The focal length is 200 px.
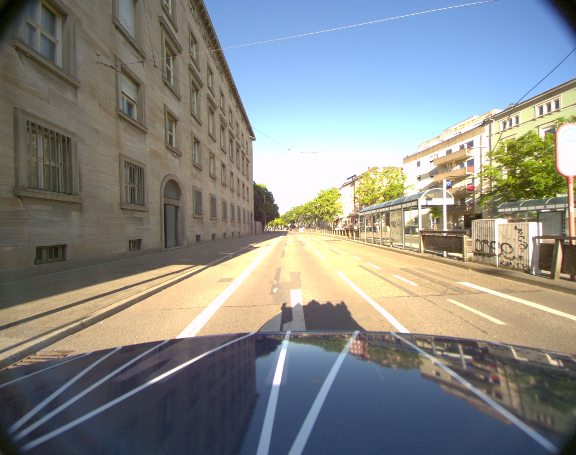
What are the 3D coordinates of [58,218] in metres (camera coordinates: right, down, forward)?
(-7.43, -0.35, 6.51)

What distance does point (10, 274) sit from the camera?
538 centimetres

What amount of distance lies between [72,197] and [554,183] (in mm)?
33326

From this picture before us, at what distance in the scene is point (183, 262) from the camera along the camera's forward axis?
929 cm

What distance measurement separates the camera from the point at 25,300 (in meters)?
4.48

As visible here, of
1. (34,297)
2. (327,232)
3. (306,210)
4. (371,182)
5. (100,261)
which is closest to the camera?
(34,297)

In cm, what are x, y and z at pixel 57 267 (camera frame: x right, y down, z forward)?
(-743, 119, 648)

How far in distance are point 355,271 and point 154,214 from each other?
10.8m

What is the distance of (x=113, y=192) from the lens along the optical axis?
8567 millimetres

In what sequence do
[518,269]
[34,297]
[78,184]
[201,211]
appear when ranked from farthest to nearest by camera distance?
[201,211] → [78,184] → [518,269] → [34,297]

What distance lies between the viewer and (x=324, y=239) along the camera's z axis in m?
23.1

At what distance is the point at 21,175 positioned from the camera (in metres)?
5.60

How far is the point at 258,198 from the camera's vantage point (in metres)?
61.2

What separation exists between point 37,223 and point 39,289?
2111mm

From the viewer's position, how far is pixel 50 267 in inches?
248

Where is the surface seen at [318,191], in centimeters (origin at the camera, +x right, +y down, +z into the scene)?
(980, -1281, 6752)

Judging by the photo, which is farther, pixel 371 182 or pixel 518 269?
pixel 371 182

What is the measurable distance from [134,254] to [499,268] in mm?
14037

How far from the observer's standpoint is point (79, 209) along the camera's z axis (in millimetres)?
7151

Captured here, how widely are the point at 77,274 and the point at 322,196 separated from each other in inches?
2455

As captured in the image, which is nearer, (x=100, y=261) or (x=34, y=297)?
(x=34, y=297)

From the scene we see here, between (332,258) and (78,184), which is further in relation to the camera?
(332,258)

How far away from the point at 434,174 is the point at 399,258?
35866 millimetres
